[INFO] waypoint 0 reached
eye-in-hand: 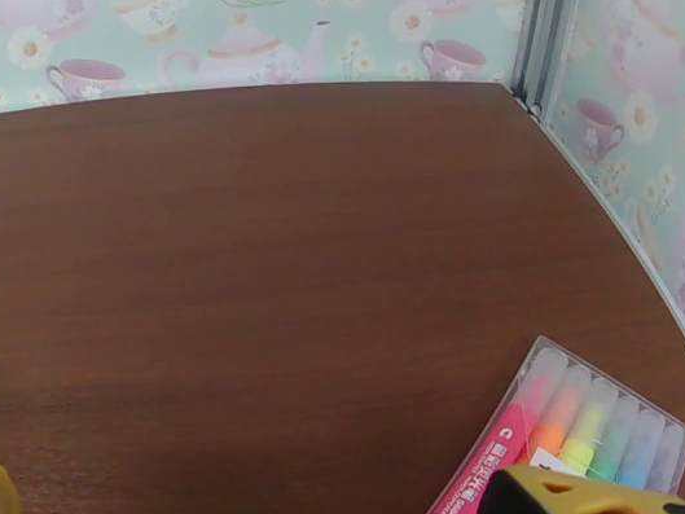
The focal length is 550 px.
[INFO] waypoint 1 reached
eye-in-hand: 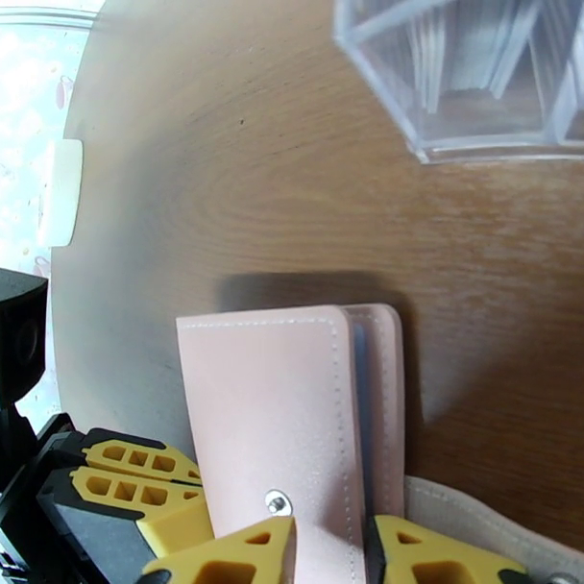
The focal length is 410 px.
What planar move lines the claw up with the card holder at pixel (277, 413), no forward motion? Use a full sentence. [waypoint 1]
The alignment correction needed for the card holder at pixel (277, 413) in the tool frame is 0.8 inches to the left and 0.8 inches up.
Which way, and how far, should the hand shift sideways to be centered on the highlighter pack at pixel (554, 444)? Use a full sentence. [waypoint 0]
The lateral move that lines the hand up with the highlighter pack at pixel (554, 444) is 4.2 inches to the right.
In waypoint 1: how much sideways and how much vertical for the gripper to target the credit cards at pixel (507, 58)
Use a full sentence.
The horizontal and vertical correction to target the credit cards at pixel (507, 58) is 1.2 inches to the right and 4.0 inches up.
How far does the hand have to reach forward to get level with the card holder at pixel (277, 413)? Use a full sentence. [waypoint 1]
Moving straight along its axis, the tool tip reaches the level of the card holder at pixel (277, 413) after 0.6 inches.
